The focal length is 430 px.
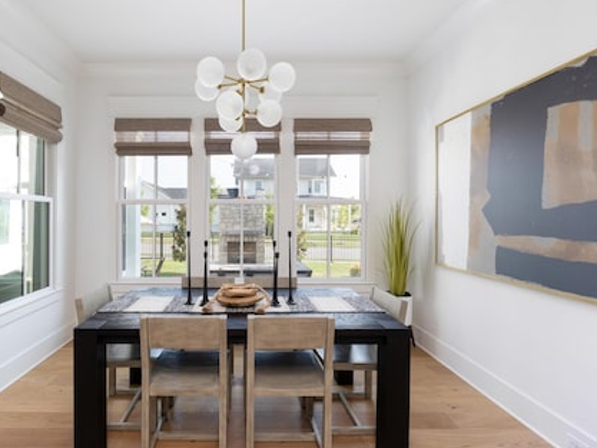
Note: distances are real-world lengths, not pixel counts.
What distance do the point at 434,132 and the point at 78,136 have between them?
3.56 m

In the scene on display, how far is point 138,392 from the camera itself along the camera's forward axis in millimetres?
2763

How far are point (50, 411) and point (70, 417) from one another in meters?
0.19

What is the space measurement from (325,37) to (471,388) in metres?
3.11

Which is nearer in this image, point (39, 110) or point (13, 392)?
point (13, 392)

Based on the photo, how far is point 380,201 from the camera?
15.7 feet

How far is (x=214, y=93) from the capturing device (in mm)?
2667

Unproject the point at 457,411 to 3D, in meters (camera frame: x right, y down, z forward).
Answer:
(1.03, 1.24, 3.00)

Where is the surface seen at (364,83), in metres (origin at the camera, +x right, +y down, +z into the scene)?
(0.67, -1.49, 4.74)

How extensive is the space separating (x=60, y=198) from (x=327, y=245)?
2775 millimetres

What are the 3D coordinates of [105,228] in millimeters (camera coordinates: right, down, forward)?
(-2081, 45, 4426)

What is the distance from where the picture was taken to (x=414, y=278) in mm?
4544

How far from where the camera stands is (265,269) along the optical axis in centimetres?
468

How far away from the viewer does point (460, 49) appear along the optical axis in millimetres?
3712

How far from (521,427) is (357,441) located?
3.44 feet

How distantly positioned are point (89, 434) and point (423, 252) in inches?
130

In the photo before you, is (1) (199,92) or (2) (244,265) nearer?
(1) (199,92)

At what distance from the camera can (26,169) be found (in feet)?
11.3

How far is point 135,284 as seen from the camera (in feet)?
14.7

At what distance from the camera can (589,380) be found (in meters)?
2.41

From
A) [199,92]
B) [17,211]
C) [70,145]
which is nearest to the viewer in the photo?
[199,92]

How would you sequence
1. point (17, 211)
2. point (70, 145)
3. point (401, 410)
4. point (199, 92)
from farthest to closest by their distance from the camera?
point (70, 145) → point (17, 211) → point (199, 92) → point (401, 410)

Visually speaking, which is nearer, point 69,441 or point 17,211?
point 69,441
